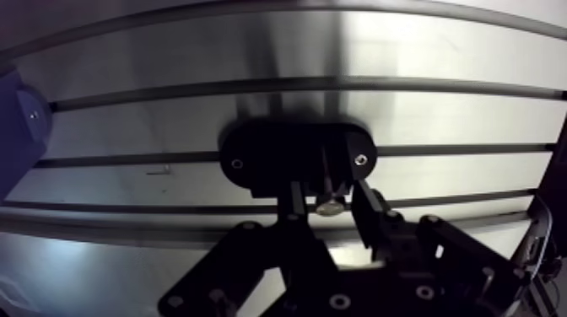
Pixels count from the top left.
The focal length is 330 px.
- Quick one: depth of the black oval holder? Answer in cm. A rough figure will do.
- 21 cm
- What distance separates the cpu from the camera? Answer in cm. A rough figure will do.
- not in frame
